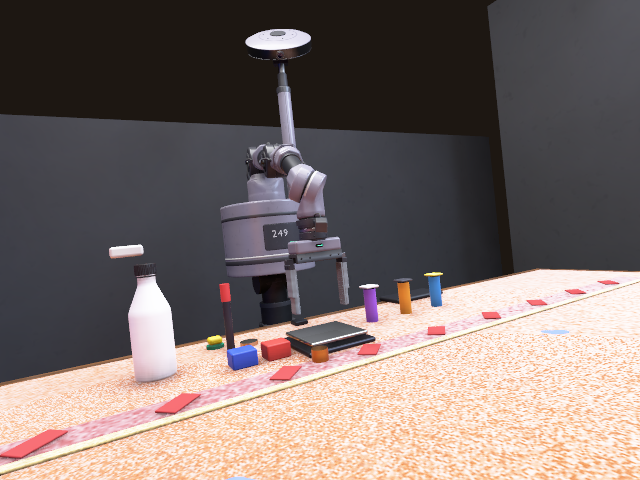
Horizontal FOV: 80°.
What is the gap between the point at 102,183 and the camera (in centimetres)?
179.5

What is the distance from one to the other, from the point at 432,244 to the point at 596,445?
248.8 centimetres

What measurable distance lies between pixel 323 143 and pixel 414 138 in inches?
29.49

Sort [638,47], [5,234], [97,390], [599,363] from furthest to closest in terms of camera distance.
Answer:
[638,47] > [5,234] > [97,390] > [599,363]

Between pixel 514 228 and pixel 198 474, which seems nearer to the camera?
pixel 198 474

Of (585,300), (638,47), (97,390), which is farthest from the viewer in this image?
(638,47)

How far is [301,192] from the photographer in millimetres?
812

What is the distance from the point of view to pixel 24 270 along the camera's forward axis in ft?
5.39

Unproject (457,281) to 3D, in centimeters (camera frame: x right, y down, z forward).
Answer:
(103.0, 31.1, 284.7)

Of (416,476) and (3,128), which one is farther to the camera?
(3,128)

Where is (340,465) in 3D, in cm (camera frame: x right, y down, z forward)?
(1.8, 20.1, 33.9)

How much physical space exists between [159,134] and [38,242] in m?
0.73

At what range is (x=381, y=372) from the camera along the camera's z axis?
1.806ft

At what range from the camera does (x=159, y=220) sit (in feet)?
6.25

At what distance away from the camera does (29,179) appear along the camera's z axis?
1666mm

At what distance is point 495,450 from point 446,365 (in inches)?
8.51

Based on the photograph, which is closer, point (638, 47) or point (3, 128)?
point (3, 128)

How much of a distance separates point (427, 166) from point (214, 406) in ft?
8.39

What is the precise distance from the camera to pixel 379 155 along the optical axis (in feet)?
8.39

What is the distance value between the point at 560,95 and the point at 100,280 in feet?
8.47

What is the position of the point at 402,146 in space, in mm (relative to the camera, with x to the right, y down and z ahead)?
(576, -653, 2654)

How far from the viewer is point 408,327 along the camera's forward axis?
78.4 centimetres

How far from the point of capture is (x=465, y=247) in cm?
290.1
